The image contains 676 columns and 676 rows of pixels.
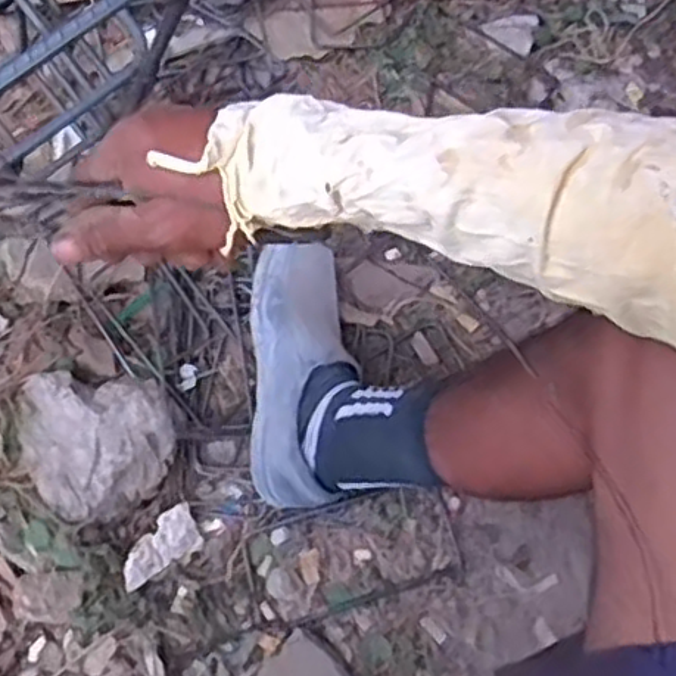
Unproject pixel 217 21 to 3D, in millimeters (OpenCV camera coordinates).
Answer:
(-142, -375, 985)

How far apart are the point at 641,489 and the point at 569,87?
0.62 m

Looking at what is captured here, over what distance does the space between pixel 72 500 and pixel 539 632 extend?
0.44 metres

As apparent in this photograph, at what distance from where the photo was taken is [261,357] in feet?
2.73

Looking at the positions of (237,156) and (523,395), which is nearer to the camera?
(237,156)

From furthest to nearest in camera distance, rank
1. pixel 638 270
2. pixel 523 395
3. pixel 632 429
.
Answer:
pixel 523 395 > pixel 632 429 > pixel 638 270

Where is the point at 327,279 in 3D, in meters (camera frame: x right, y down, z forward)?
(-0.012, -0.062, 0.888)

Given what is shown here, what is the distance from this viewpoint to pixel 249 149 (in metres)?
0.39

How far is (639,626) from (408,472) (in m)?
0.25

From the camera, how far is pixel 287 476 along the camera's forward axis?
814 mm

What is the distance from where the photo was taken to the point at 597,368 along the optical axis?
1.735 ft

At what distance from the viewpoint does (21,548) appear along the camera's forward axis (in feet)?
2.67

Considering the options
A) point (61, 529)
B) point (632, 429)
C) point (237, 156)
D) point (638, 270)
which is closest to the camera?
point (638, 270)

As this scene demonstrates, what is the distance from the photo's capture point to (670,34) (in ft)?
3.31

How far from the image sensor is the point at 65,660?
81.8 centimetres

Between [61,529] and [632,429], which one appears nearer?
[632,429]

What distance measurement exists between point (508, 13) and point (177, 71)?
39.9cm

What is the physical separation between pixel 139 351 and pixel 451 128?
56.0cm

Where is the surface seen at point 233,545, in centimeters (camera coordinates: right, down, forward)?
(-10.1, 19.1, 86.3)

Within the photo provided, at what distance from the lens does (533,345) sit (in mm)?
585

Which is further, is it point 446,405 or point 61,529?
point 61,529

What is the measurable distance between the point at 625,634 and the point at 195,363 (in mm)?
493

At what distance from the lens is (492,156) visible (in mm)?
355
